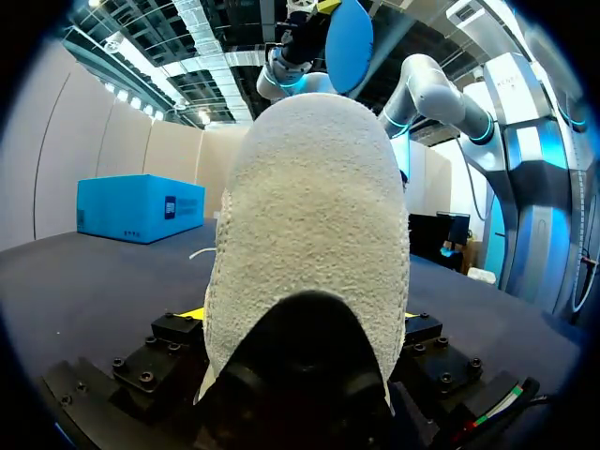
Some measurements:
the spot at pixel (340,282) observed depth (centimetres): 5.1
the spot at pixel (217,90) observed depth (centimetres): 405.6
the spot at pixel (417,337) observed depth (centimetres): 6.1
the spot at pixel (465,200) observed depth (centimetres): 220.2
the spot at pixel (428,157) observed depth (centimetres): 218.5
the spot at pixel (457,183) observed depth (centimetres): 234.1
